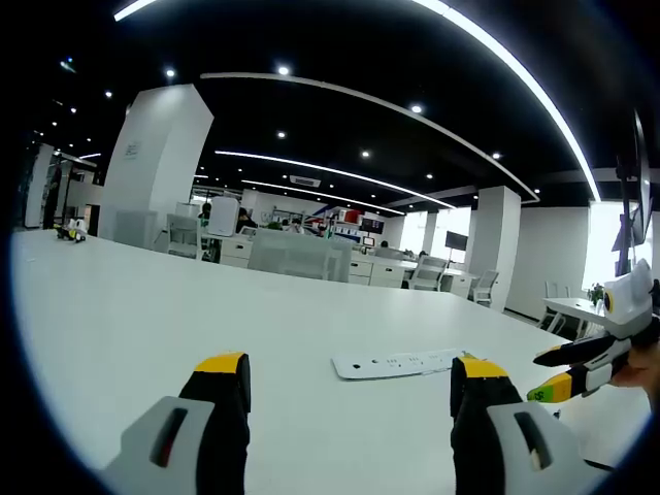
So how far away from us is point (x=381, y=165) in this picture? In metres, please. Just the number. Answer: 4.526
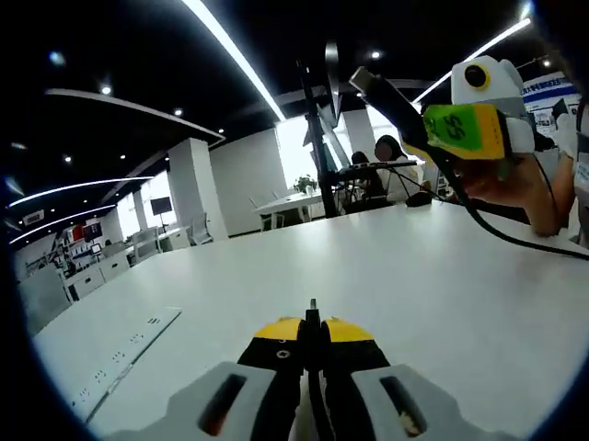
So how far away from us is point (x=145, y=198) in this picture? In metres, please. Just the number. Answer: 4.764
